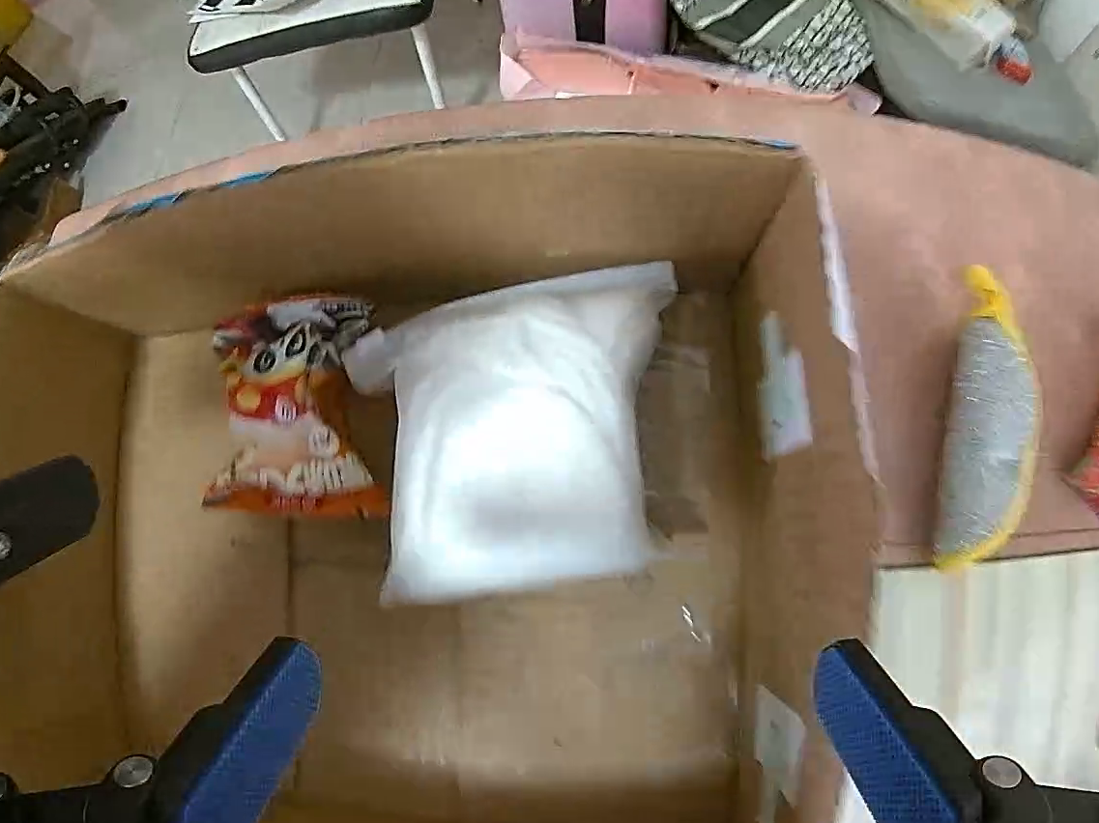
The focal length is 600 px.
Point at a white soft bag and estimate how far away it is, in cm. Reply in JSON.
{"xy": [516, 436], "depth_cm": 18.7}
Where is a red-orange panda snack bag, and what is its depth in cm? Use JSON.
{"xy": [294, 407], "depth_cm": 21.1}
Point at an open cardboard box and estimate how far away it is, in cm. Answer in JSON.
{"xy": [801, 358], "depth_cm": 16.7}
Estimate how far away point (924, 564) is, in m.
0.236
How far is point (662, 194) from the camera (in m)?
0.172
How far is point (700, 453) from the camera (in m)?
0.239
